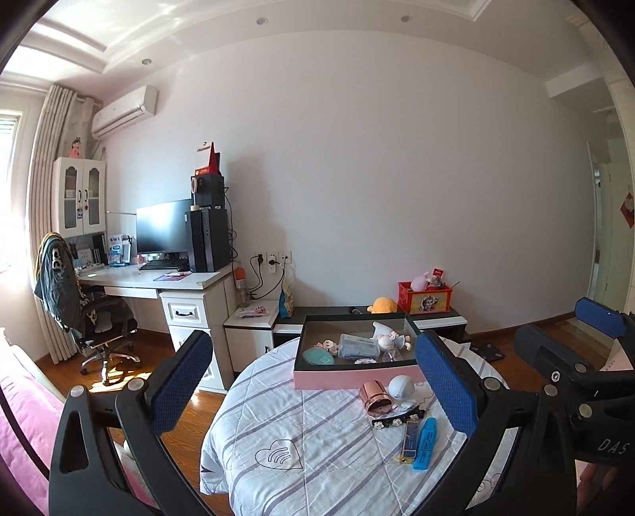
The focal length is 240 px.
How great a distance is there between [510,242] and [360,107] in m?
1.597

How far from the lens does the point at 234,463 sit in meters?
0.250

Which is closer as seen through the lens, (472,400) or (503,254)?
(472,400)

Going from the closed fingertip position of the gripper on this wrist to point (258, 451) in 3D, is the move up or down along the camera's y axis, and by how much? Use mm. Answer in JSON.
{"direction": "down", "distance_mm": 246}

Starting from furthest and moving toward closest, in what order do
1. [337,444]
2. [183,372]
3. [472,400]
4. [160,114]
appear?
[160,114], [337,444], [183,372], [472,400]

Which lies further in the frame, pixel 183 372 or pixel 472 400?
pixel 183 372

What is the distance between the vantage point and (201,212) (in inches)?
50.94

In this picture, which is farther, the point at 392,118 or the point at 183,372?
the point at 392,118

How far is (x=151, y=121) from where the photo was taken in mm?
1548

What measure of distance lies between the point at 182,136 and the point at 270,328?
1.593m

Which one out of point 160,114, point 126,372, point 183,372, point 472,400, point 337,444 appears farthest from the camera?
point 160,114

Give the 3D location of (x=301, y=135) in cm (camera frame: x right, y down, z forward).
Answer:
(-6.8, -85.7, 151.5)

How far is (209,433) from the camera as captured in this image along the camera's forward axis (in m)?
0.328

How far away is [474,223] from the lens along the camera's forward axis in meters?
1.528

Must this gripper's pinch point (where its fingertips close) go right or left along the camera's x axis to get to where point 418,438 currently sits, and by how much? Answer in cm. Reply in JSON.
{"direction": "right", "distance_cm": 16.3}

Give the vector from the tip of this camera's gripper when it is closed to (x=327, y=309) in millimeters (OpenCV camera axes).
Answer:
(109, 295, 1520)

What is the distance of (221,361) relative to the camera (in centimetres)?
128.3

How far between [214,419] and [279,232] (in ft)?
4.504

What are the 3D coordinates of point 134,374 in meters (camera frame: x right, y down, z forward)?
(-1.335, 0.852, 1.339)

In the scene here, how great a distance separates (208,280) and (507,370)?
6.788 feet

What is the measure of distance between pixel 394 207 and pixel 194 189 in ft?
4.206

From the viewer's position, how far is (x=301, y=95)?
4.789ft

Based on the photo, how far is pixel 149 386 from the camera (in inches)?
2.47

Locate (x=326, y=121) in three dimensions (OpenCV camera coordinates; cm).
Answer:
(10.4, -96.2, 148.6)

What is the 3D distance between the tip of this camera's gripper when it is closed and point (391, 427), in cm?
32.3

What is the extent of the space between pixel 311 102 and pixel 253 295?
1.442 meters
